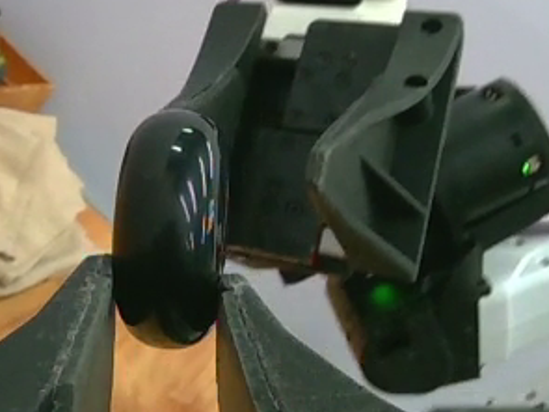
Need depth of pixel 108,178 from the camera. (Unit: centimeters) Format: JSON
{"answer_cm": 84.4}
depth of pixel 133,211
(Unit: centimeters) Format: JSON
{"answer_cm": 13.1}
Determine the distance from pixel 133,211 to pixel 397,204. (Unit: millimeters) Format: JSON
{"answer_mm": 132}
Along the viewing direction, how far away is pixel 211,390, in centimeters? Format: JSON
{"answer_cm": 65.5}
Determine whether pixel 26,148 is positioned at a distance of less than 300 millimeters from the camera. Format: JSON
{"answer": false}
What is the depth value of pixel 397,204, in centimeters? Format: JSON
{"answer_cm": 24.5}
